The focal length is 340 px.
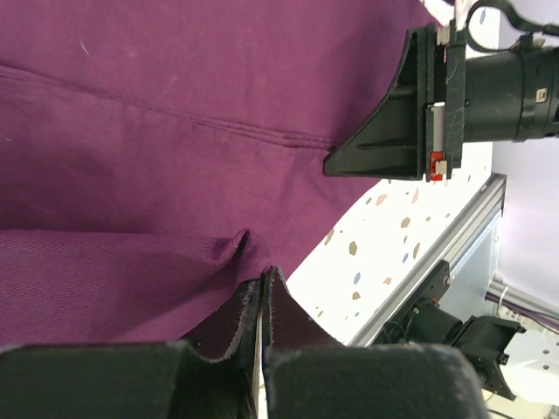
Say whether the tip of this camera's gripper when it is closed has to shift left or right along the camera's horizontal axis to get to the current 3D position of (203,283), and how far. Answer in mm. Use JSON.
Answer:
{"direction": "left", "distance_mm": 33}

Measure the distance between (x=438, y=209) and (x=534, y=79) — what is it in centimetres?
29.1

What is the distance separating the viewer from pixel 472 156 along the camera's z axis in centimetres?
48.3

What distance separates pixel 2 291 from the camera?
14.0 cm

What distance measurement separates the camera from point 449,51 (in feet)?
0.652

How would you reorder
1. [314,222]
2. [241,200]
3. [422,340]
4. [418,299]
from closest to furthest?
[241,200] → [314,222] → [422,340] → [418,299]

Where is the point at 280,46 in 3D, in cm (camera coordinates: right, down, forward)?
(-0.3, -10.9, 22.3)

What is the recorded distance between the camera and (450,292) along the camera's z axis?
594 mm

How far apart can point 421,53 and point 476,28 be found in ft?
0.771

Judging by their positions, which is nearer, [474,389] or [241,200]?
[474,389]

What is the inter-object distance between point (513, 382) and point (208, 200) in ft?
1.291

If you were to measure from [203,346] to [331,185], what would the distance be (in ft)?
0.795

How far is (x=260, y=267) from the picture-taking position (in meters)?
0.138

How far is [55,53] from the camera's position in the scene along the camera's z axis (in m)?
0.150

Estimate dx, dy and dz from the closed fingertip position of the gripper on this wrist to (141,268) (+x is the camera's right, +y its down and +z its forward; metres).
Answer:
(-0.060, 0.002, 0.012)

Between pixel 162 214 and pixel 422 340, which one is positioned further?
pixel 422 340

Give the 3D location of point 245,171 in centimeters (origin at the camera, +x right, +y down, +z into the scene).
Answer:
(-2.7, -2.8, 23.4)

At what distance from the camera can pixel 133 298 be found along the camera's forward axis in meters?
0.167

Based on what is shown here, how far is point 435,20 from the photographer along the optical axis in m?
0.323

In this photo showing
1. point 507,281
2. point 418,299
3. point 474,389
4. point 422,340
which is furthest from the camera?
point 507,281

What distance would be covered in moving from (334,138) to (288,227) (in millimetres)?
84

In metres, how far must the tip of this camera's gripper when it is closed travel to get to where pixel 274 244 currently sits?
0.119

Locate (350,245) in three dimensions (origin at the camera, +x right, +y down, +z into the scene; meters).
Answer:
(0.069, 0.035, 0.358)

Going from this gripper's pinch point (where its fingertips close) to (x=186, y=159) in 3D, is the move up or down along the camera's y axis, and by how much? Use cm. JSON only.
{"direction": "up", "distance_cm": 5.6}

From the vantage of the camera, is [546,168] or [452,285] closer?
[546,168]

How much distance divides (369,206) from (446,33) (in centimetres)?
18.9

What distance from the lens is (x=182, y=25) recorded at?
180 millimetres
